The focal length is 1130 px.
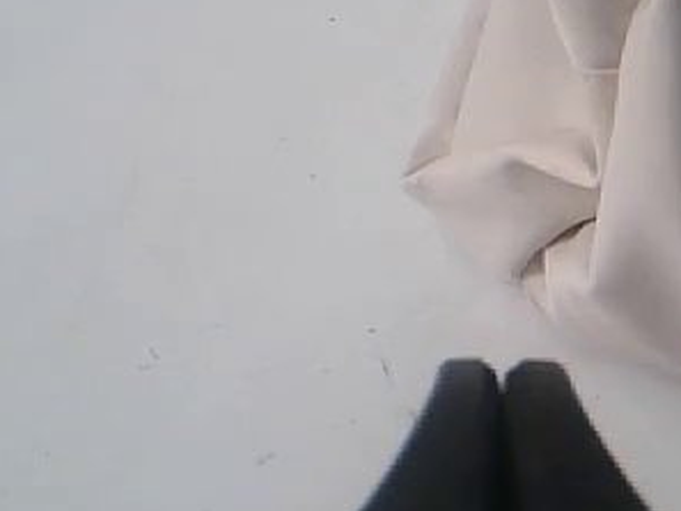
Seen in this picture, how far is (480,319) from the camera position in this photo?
286 millimetres

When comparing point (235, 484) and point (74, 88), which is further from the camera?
point (74, 88)

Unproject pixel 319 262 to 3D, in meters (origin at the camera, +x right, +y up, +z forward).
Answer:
(-0.005, -0.002, 0.310)

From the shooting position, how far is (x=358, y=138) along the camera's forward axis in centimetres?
33.7

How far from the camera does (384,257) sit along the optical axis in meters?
0.305

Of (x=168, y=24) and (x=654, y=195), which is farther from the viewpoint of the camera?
(x=168, y=24)

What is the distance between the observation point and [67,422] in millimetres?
297

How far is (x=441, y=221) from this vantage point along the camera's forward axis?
28.7 cm

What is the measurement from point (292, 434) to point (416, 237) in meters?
0.063

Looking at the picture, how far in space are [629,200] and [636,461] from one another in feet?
0.239

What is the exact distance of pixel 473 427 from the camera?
0.100 meters

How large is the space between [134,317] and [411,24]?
0.132m

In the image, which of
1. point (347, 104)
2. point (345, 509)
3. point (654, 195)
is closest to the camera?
point (654, 195)

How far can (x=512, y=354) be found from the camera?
0.908 ft

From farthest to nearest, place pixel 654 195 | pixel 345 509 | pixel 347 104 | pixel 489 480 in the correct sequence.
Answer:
pixel 347 104, pixel 345 509, pixel 654 195, pixel 489 480

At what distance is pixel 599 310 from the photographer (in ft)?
0.750

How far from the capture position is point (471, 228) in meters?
0.279

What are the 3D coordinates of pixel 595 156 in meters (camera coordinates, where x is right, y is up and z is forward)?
(0.052, 0.020, 0.228)

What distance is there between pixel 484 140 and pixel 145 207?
112 millimetres

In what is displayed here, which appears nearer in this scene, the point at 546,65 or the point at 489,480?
the point at 489,480

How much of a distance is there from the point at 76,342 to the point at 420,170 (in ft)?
0.334

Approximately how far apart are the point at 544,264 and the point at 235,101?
137mm

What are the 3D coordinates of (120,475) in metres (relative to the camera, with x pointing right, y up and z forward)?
(-0.051, -0.051, 0.284)
